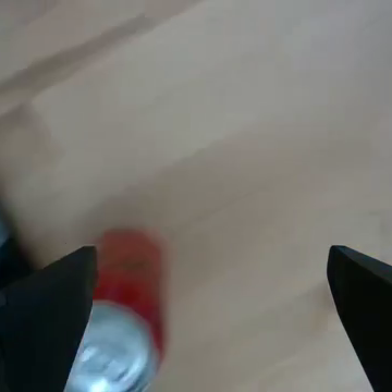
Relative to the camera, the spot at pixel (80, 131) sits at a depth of 0.261 meters.
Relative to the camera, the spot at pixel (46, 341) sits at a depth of 0.073 meters.
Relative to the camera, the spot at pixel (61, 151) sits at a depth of 0.261 meters.
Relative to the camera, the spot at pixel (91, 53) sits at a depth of 0.255 meters.
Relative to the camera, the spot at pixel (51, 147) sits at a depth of 0.260 meters.
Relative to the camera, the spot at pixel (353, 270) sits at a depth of 0.093 meters.
